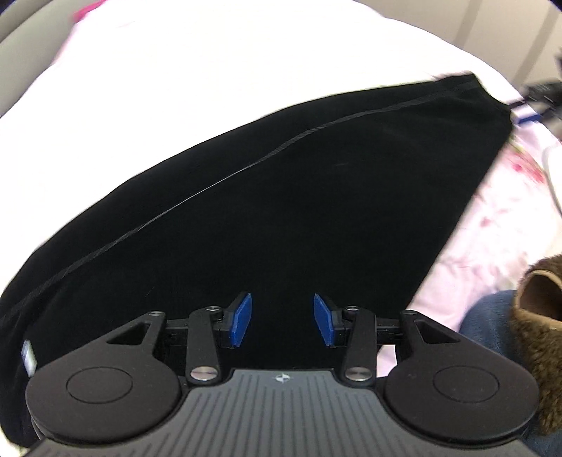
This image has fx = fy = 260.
> Out of the spot at column 332, row 105 and the spot at column 390, row 387, which one is the farther away?
spot at column 332, row 105
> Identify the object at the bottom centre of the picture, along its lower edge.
a black two-fingered gripper
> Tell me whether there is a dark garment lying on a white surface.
Yes, a dark garment is spread out on a white surface.
> Tell which is farther away: the spot at column 301, row 302 or the pants at column 281, row 196.
pants at column 281, row 196
> How far off is the spot at column 91, row 285 from whoever took this picture? In cm, please. Digits only.
21.8
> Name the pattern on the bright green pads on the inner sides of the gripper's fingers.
The pads are plain blue.
